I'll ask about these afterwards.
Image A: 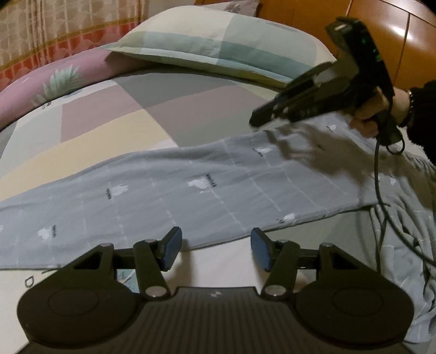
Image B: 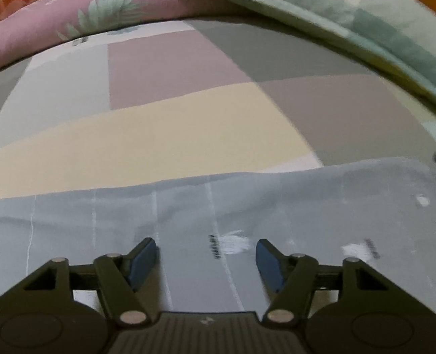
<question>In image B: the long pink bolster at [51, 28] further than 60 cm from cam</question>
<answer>No</answer>
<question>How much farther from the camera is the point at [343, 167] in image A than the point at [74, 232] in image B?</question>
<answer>10.3 cm</answer>
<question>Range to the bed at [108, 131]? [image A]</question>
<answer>30.1 cm</answer>
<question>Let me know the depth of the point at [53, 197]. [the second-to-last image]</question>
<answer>20.0 cm</answer>
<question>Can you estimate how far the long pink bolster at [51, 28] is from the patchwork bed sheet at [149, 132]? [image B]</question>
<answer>42.0 cm</answer>
